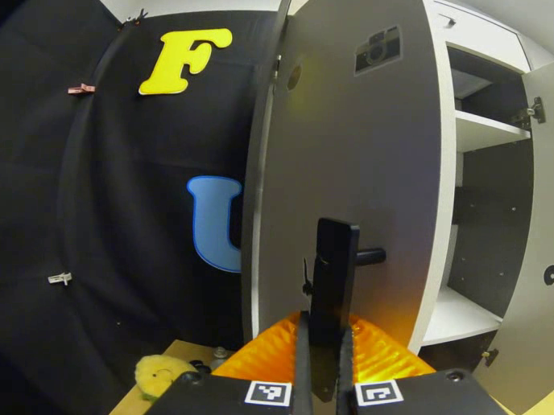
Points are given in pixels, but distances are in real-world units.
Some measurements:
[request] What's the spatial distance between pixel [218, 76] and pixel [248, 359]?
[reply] ~0.645 metres.
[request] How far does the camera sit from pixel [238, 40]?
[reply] ~0.535 metres.
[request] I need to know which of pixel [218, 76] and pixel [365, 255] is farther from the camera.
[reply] Pixel [218, 76].
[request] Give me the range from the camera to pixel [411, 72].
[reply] ~0.093 metres.
